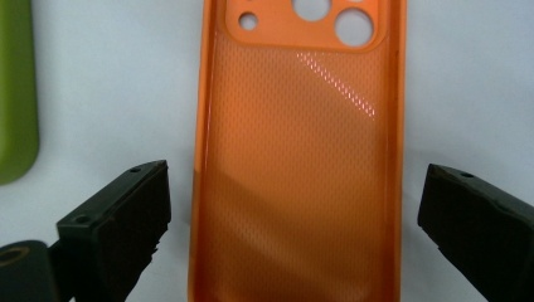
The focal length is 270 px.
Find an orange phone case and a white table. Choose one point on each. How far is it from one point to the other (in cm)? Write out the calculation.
Orange phone case: pixel (299, 156), depth ≈ 10.4 cm
White table: pixel (112, 81), depth ≈ 10.7 cm
Difference across the image ≈ 7.9 cm
Depth difference = 10.7 - 10.4 = 0.3 cm
Total distance = √(difference across the image² + depth difference²) = √(7.9² + 0.3²) = 7.9 cm
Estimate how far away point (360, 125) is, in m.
0.105
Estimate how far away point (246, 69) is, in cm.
10.6
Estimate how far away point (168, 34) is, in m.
0.108
